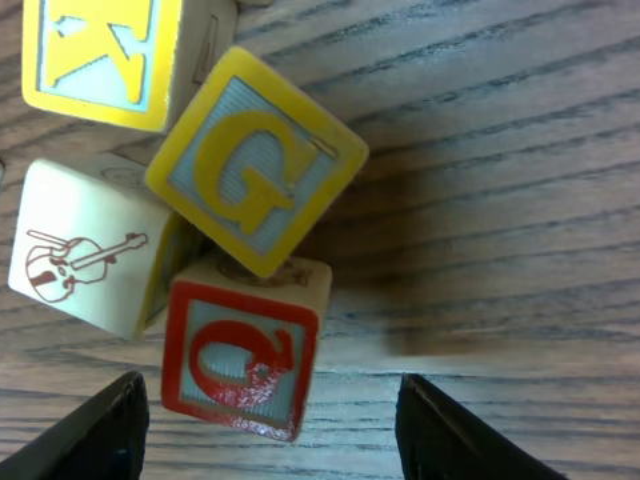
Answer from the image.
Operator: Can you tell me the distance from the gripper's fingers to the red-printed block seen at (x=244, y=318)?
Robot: 2.4 centimetres, roughly.
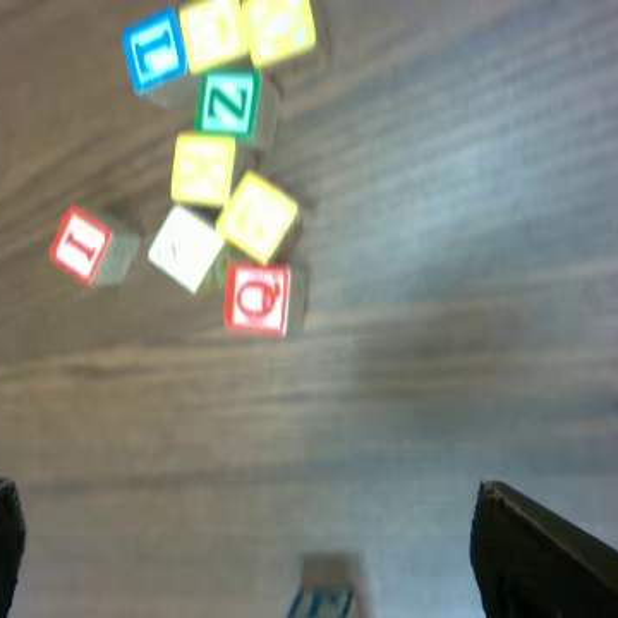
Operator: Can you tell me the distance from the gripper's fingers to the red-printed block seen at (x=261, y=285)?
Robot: 16.2 centimetres, roughly.
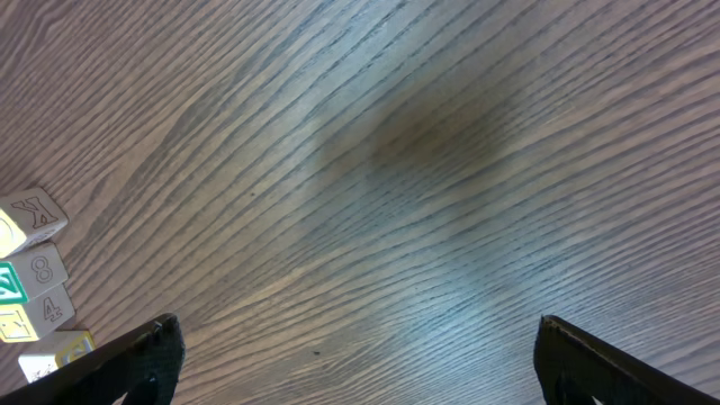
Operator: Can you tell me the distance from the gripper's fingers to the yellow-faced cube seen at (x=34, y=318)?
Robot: 27.3 centimetres, roughly.
